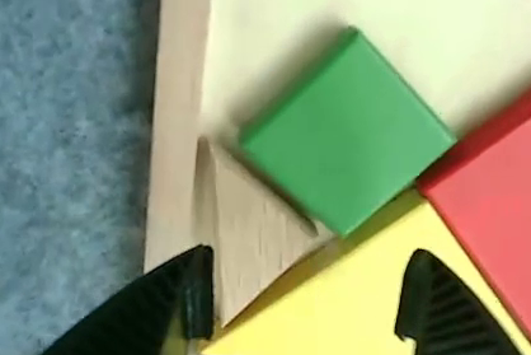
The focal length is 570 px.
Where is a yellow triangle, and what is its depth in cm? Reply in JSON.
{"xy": [330, 311], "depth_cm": 14.4}
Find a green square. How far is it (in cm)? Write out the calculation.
Position in the image: (351, 136)
Endpoints: (287, 192), (405, 82)
Apparent size = sqrt((405 - 287)^2 + (192 - 82)^2) = 161 px
Real size ≈ 3.5 cm
Depth = focal length * real size / apparent size = 570 * 3.5 / 161 = 12.4 cm
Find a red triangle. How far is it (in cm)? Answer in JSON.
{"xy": [525, 192], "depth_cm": 13.5}
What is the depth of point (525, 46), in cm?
12.9
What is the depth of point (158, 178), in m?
0.128
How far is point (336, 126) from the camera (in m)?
0.125
